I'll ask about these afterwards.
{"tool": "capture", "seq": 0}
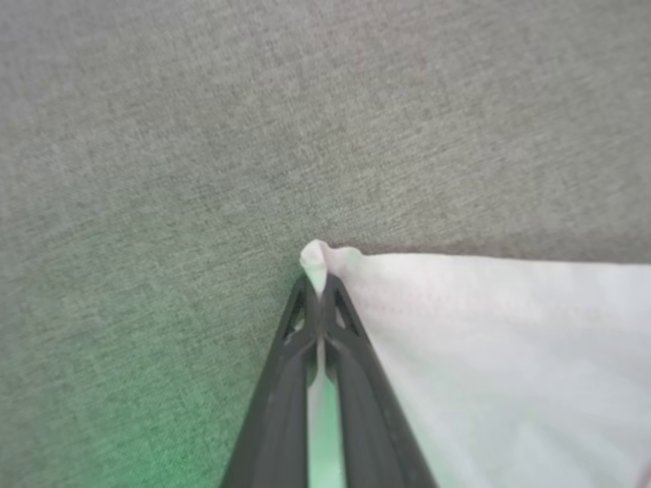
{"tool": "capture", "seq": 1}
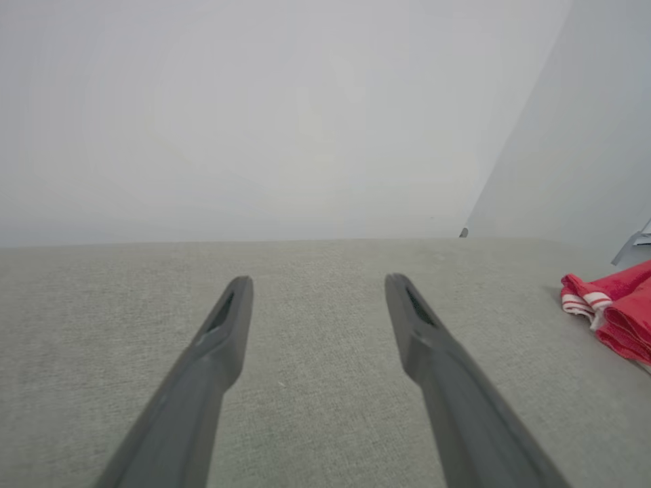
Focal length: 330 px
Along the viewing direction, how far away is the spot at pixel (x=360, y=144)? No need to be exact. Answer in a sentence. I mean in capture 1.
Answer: Seen from the camera, the spot at pixel (x=360, y=144) lies at a depth of 46 cm.
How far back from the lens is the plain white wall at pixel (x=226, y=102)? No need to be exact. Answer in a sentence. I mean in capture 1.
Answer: The estimated depth of the plain white wall at pixel (x=226, y=102) from the camera is 36 cm.
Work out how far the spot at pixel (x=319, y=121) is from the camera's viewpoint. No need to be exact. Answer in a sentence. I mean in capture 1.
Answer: The spot at pixel (x=319, y=121) appears at a camera distance of 42 cm.
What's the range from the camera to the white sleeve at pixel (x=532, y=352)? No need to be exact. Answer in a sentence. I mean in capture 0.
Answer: Seen from the camera, the white sleeve at pixel (x=532, y=352) lies at a depth of 11 cm.
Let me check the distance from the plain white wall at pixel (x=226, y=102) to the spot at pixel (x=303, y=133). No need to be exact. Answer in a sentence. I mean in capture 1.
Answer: The distance from the plain white wall at pixel (x=226, y=102) to the spot at pixel (x=303, y=133) is 10 cm.
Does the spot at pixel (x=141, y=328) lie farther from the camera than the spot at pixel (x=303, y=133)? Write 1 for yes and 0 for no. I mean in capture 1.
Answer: 0
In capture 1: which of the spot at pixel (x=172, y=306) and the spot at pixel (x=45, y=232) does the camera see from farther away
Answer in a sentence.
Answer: Of the spot at pixel (x=172, y=306) and the spot at pixel (x=45, y=232), the one with the larger depth is the spot at pixel (x=45, y=232).
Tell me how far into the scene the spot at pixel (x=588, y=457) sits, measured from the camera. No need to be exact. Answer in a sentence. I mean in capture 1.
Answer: From where the picture was taken, the spot at pixel (x=588, y=457) is about 18 cm away.
